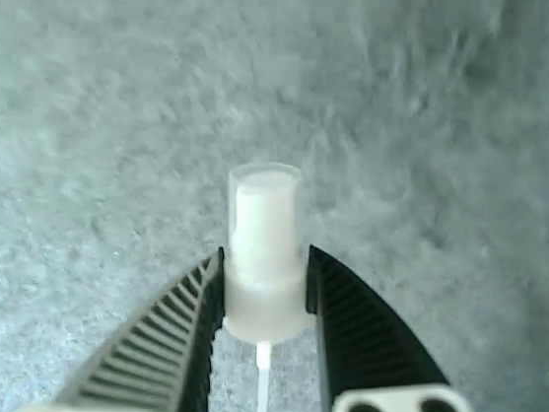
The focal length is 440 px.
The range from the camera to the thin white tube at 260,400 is 21.0 centimetres.
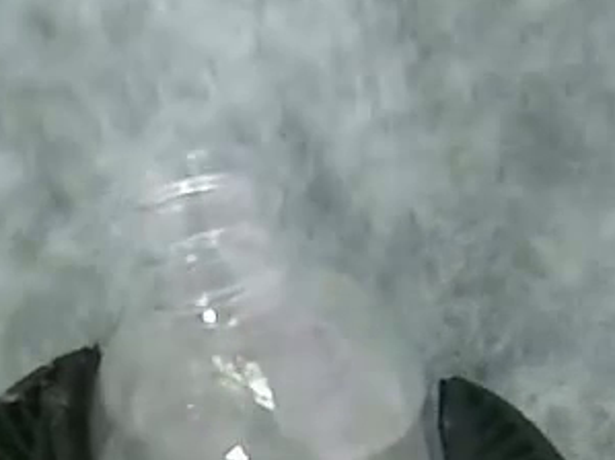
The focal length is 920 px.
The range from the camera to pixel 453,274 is 15.5 centimetres.
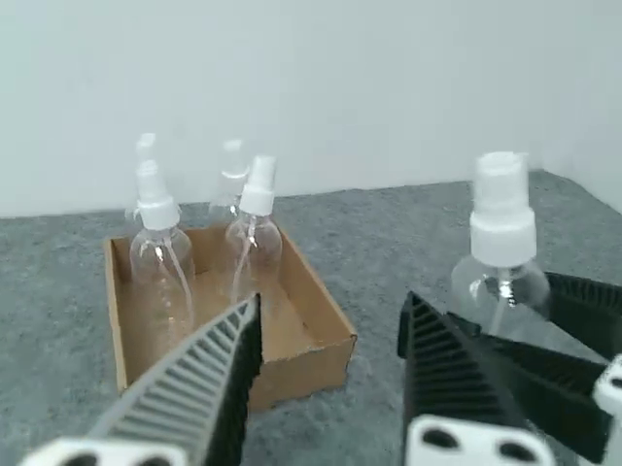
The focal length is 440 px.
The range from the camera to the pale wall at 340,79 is 57.1 centimetres.
